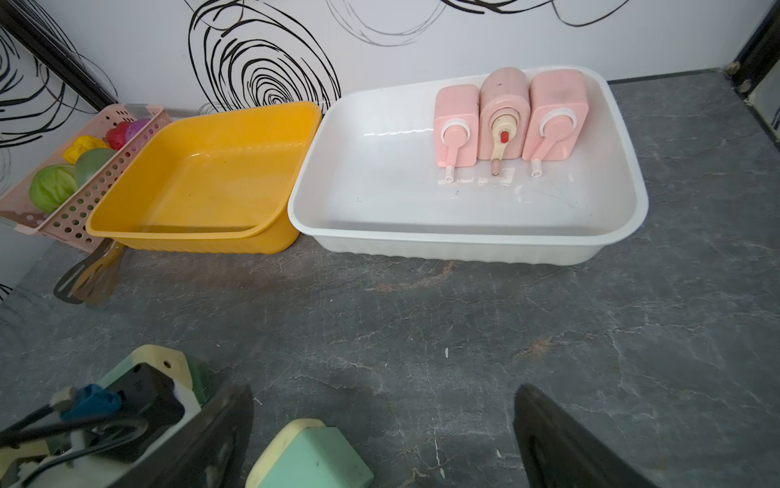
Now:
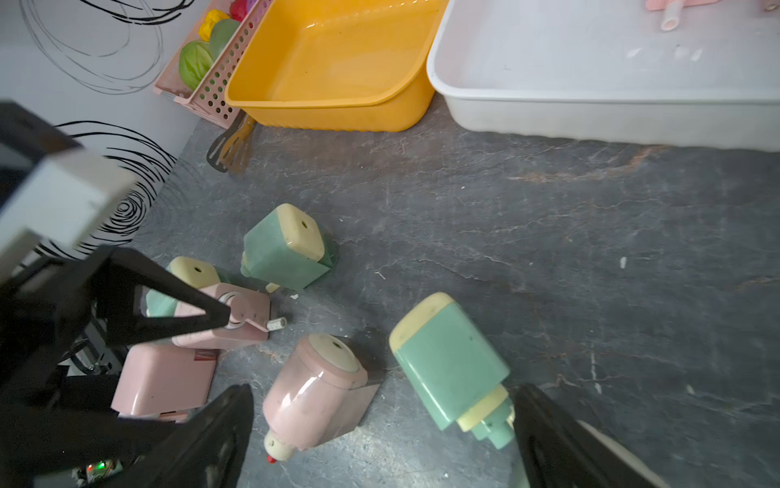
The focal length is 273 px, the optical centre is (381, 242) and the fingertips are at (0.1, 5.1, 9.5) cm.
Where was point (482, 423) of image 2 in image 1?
out of view
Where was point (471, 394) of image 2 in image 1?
out of view
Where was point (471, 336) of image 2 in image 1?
[318, 461]
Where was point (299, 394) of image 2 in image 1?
out of view
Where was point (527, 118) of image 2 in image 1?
[368, 246]
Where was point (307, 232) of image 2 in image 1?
[171, 371]
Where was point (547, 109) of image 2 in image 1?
[378, 243]
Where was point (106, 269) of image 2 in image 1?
out of view
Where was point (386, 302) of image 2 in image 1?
[263, 431]
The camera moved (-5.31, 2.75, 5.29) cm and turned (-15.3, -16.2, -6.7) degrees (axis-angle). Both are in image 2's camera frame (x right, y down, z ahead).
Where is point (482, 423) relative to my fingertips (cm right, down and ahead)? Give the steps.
In image 1: out of view, so can't triangulate
Depth ~ 15.4 cm
Right of the camera ~ 5.7 cm
Down from the camera ~ 9.5 cm
From the fingertips = (right, down, depth) - fingertips = (5.7, 9.5, 15.4) - (0.1, 5.1, 9.5) = (5.6, 4.4, 5.9) cm
Between the fingers? no
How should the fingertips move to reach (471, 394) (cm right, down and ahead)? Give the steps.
In image 1: out of view, so can't triangulate
Depth ~ 15.6 cm
Right of the camera ~ 5.2 cm
Down from the camera ~ 8.1 cm
From the fingertips = (right, down, depth) - fingertips = (5.2, 8.1, 15.6) - (0.1, 5.1, 9.5) = (5.1, 3.0, 6.1) cm
Between the fingers? no
